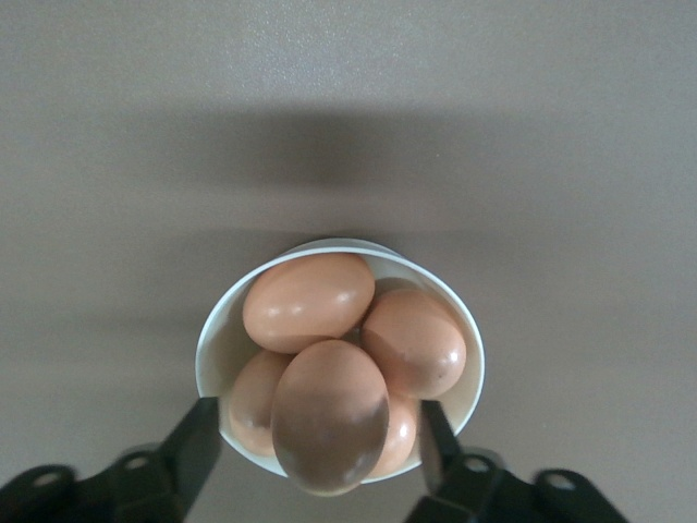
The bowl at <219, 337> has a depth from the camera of 17.6 cm.
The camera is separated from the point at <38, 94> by 17.1 cm.
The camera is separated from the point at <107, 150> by 17.9 cm.
